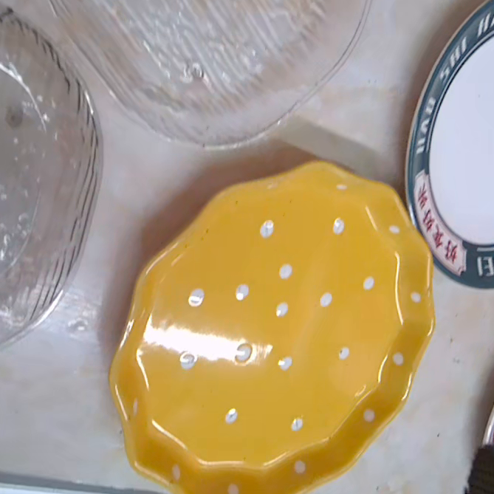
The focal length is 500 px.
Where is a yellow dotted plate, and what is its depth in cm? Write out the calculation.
Position in the image: (278, 328)
Edges: (154, 479), (395, 193)
Span in pixels = √((395 − 154)² + (479 − 193)²) = 374 px
Actual span ≈ 19.4 cm
Depth = focal length × actual span / span in pixels = 500 × 19.4 / 374 = 25.9 cm
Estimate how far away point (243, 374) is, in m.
0.287
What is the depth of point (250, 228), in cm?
26.4
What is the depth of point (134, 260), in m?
0.255
